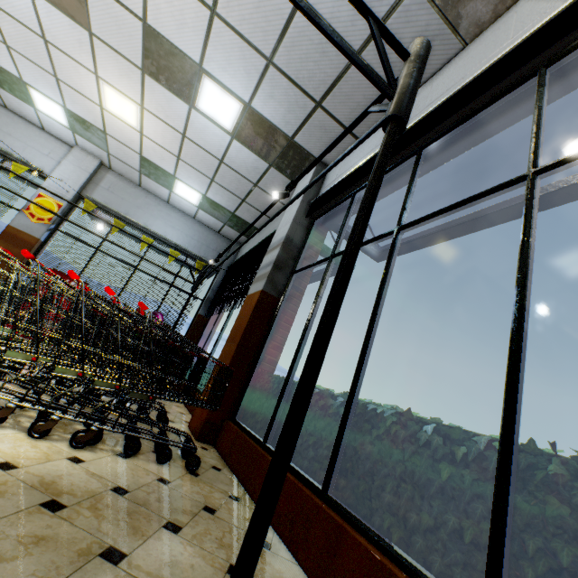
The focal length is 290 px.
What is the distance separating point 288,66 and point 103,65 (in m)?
3.68

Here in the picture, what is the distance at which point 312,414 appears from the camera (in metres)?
2.73

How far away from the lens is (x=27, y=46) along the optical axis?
5.50 m

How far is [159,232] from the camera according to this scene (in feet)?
29.5

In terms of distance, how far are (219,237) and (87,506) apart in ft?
29.2

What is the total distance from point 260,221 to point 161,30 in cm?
448

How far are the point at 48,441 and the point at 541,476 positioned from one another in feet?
9.75

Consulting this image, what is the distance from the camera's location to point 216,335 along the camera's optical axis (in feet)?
257

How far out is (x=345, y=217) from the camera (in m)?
4.00

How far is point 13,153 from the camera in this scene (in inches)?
299

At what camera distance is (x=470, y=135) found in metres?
2.91

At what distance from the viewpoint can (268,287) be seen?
4.53m

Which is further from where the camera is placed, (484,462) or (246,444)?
(246,444)

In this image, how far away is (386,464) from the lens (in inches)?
74.2

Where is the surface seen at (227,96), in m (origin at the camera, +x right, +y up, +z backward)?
(-1.05, 3.26, -4.89)

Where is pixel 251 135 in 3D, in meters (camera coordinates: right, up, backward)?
(-0.71, 2.91, -5.46)

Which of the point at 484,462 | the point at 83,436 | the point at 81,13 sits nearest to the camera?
the point at 484,462

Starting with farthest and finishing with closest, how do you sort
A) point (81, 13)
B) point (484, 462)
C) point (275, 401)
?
point (81, 13)
point (275, 401)
point (484, 462)

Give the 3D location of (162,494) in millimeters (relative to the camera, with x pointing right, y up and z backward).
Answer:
(-879, -1423, -2002)

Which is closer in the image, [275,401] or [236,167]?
[275,401]

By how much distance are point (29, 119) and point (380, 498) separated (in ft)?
37.0

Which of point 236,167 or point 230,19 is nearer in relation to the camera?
point 230,19

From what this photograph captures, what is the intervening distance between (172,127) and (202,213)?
313 centimetres
